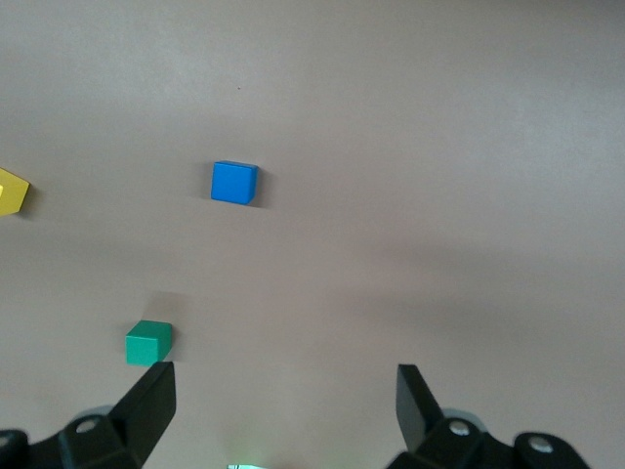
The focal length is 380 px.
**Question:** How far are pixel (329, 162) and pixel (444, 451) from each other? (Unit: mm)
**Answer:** About 467 mm apart.

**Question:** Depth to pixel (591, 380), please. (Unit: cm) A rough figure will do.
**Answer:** Roughly 62 cm.

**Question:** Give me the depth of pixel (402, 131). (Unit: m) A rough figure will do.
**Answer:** 0.52 m from the camera.

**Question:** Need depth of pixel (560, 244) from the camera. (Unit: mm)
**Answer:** About 561 mm from the camera.

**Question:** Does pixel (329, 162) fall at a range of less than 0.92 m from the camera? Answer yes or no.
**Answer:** Yes.

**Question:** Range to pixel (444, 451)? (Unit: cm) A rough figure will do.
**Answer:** Its depth is about 10 cm.

